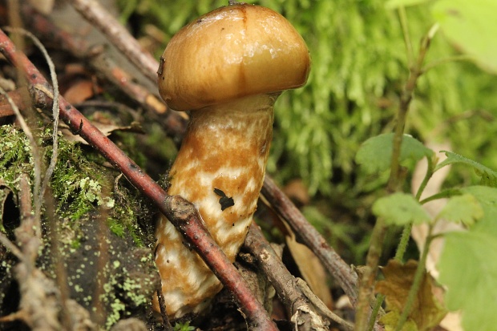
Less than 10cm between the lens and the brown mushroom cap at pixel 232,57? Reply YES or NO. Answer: NO
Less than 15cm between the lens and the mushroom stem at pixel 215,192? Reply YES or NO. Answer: NO
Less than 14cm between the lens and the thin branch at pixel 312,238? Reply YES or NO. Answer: NO
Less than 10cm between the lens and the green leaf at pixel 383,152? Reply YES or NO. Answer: NO
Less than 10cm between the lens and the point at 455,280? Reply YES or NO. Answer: NO
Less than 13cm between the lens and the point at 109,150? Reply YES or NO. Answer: NO
